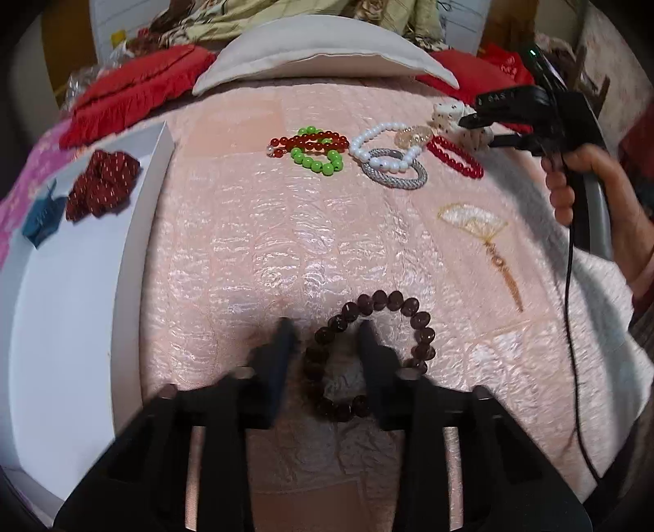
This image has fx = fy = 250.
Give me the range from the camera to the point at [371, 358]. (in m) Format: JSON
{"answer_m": 0.088}
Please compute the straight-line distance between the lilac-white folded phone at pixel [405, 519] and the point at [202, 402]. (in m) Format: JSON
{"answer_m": null}
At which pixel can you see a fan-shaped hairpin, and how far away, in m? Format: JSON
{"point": [478, 229], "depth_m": 0.178}
